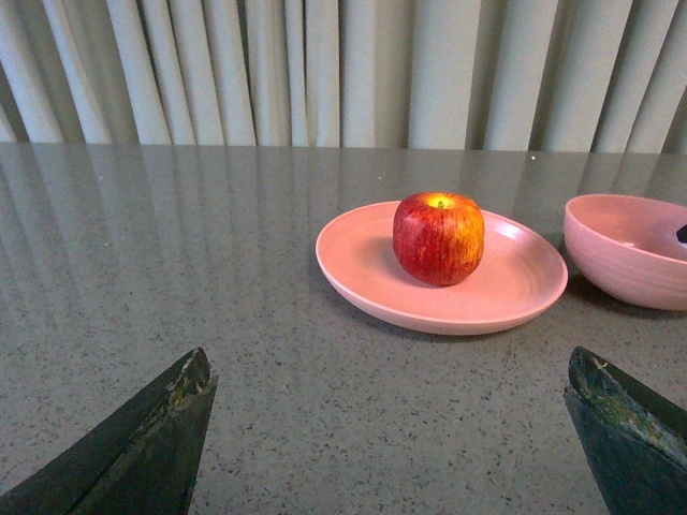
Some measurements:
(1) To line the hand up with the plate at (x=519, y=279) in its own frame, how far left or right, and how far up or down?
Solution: 135 millimeters right, 116 millimeters down
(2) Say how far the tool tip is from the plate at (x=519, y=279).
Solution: about 281 millimeters
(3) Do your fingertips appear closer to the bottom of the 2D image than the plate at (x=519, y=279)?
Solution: yep
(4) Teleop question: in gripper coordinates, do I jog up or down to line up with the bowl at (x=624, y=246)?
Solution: down
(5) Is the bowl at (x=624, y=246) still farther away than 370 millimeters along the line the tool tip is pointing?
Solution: nope
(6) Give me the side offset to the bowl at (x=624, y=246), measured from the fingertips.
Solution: 183 millimeters right
